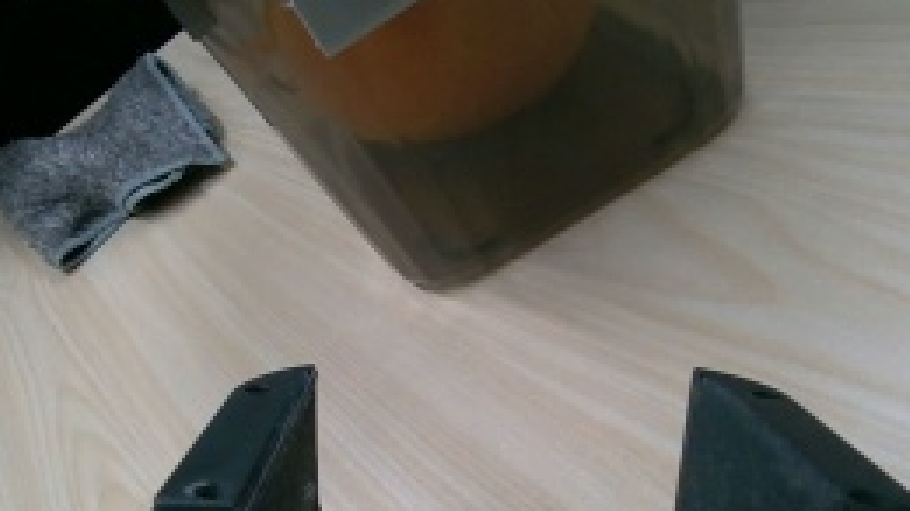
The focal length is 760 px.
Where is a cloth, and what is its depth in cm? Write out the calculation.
Pixel: (68, 183)
Endpoints: (16, 224), (193, 99)
Size in the image = √((193 - 16)² + (224 - 99)²) = 217 px
True size ≈ 12.0 cm
Depth = focal length · true size / size in the image = 760 · 12.0 / 217 = 42.0 cm
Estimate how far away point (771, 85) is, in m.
0.24
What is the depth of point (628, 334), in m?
0.20
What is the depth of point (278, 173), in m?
0.36
